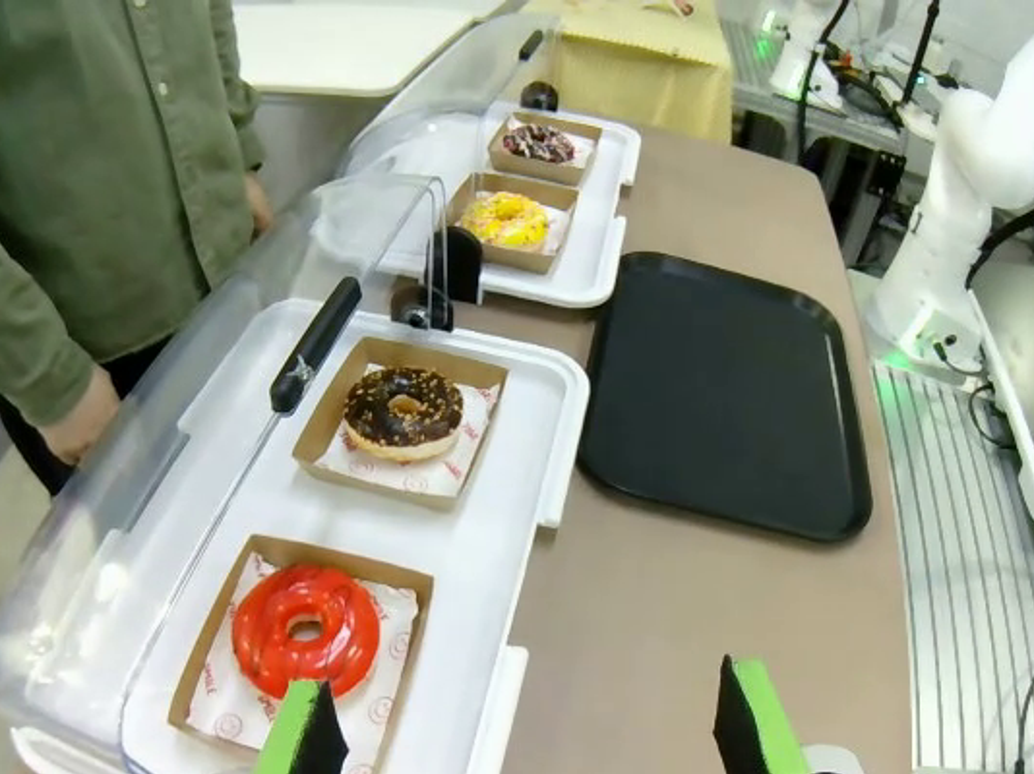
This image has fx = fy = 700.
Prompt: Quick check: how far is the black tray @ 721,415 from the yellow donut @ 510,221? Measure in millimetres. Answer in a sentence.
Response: A string stretched from the black tray @ 721,415 to the yellow donut @ 510,221 would measure 305 mm.

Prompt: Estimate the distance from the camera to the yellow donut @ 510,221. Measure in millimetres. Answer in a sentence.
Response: The depth of the yellow donut @ 510,221 is 714 mm.

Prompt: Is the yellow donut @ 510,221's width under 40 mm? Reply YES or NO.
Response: NO

